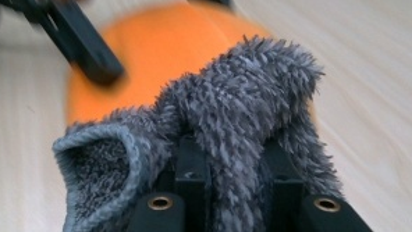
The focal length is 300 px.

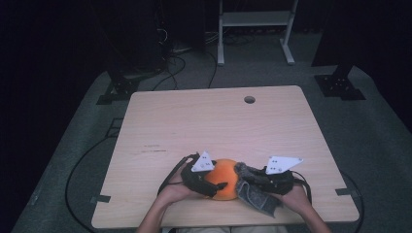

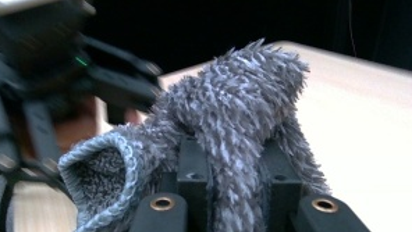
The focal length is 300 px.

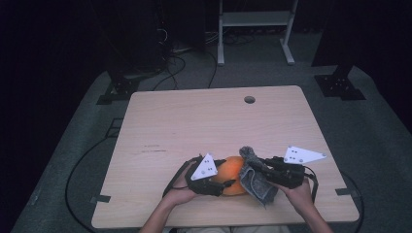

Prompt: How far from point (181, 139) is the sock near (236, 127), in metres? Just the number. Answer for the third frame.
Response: 0.017

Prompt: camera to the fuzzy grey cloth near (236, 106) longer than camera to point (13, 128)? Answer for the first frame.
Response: no

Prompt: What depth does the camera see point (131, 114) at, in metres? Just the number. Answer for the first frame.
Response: 0.097

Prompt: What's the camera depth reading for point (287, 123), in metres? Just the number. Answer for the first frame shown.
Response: 0.093

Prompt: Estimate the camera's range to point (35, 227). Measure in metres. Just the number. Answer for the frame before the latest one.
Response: 0.281

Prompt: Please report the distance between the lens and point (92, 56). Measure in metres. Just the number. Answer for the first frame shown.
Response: 0.125

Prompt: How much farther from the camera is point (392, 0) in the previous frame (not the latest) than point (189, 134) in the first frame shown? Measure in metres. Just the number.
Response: 1.317

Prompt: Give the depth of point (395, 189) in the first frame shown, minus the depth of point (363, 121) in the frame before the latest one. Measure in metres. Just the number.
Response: -0.212

